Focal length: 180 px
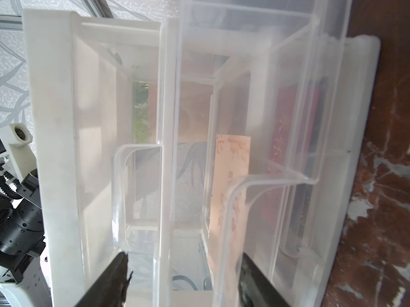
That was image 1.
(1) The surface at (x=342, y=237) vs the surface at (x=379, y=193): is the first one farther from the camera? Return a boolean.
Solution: true
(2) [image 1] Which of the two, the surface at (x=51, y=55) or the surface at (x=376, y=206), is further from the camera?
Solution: The surface at (x=376, y=206) sits farther back.
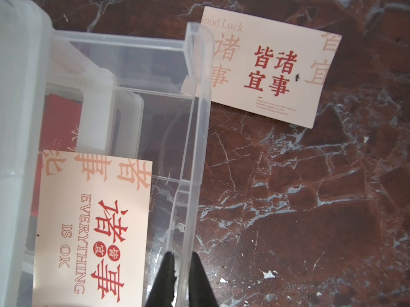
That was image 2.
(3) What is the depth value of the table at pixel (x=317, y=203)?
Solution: 8.3 in, roughly.
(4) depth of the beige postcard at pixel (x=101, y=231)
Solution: Estimated at 5.2 in.
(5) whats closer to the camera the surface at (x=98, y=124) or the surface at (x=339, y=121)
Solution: The surface at (x=98, y=124) is closer to the camera.
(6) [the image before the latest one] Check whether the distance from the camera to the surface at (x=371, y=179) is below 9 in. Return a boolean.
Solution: true
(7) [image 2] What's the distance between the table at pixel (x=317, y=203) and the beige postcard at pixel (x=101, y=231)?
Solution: The distance is about 8.4 in.
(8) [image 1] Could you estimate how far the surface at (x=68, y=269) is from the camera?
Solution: I'd say 5.0 in.
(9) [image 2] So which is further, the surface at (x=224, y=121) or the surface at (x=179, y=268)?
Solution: The surface at (x=224, y=121), by depth.
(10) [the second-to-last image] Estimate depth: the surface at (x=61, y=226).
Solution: Roughly 4.7 in from the viewpoint.
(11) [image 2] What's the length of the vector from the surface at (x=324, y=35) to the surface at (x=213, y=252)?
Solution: I'd say 9.8 in.
